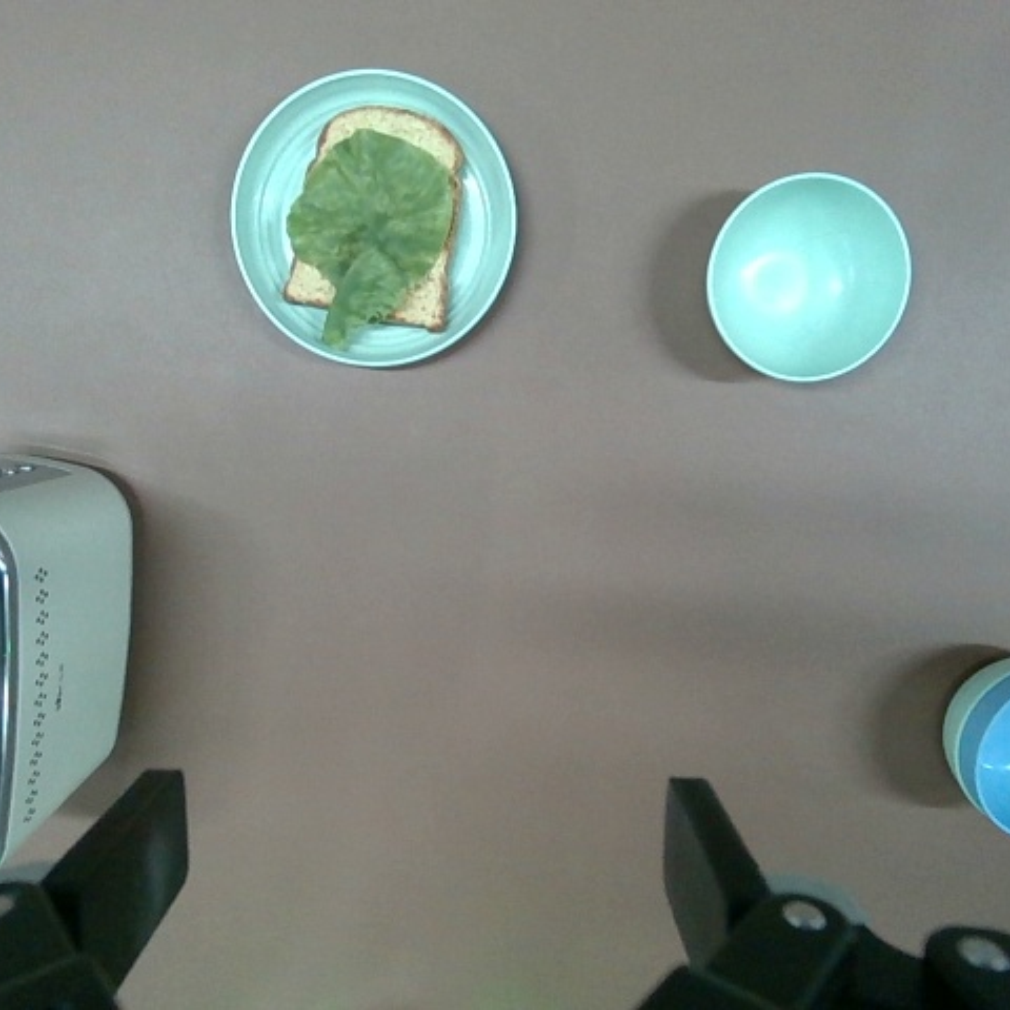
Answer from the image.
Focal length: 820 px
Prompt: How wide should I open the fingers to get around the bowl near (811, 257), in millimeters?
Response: 133 millimeters

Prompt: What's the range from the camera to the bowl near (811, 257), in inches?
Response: Maybe 22.7 inches.

